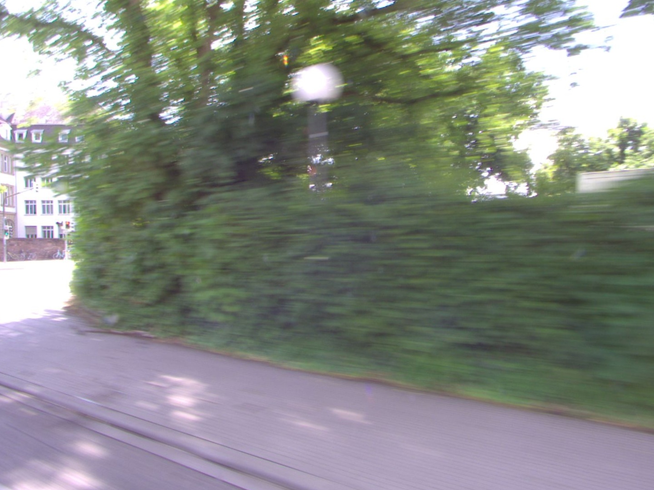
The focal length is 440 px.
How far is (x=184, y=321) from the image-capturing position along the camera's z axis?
23.1 ft

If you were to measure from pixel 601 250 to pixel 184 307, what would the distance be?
232 inches

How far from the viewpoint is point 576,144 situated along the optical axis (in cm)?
897

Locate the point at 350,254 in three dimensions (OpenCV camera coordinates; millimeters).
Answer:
(277, 112, 5212)

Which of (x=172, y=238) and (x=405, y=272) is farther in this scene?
(x=172, y=238)

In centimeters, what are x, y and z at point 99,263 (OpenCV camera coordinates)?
(-445, 35, 876)

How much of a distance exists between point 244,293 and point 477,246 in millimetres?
3238

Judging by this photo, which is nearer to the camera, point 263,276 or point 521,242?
point 521,242

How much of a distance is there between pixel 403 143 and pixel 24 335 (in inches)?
279

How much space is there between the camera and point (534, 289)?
415 centimetres

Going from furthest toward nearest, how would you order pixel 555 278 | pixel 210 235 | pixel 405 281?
pixel 210 235, pixel 405 281, pixel 555 278

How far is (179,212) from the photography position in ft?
24.7

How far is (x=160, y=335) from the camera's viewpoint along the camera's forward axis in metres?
7.21

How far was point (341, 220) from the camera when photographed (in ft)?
16.3

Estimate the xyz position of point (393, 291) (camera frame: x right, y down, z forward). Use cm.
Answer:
(73, 49, 482)

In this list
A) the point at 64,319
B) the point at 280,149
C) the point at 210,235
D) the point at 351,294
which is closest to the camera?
the point at 351,294

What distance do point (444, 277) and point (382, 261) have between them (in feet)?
2.38

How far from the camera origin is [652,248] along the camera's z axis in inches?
144

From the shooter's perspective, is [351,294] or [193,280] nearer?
[351,294]

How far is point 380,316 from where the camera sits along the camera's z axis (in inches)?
195

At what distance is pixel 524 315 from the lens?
4.23m

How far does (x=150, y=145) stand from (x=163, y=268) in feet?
6.44

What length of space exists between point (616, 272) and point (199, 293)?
17.8 ft
